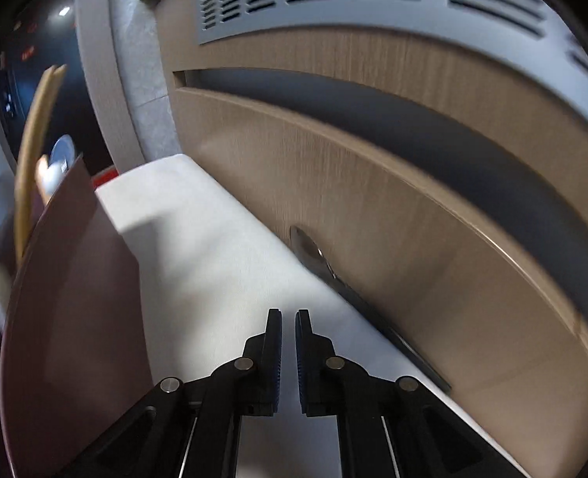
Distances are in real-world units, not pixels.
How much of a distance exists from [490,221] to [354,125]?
2.84 inches

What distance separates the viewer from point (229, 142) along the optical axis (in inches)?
7.89

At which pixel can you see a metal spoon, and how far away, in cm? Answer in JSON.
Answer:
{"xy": [316, 254], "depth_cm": 16.3}

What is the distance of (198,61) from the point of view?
16.9cm

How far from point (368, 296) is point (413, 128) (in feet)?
0.33

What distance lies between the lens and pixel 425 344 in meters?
0.11

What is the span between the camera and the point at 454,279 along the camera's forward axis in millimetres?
84

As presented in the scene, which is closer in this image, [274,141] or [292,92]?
[292,92]

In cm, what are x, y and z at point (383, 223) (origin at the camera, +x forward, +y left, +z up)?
(10.7, -4.2, 0.8)

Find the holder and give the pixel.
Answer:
(74,293)

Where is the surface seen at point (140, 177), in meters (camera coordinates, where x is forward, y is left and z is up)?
(0.253, 0.193, 0.081)

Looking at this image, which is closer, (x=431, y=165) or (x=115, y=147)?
(x=431, y=165)

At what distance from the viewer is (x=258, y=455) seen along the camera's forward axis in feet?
0.28

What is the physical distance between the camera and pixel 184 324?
13.5 cm

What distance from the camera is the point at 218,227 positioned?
0.643ft

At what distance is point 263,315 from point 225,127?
0.16 metres

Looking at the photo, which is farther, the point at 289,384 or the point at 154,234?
the point at 154,234

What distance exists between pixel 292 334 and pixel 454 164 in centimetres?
12.1

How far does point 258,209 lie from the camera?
21.3cm
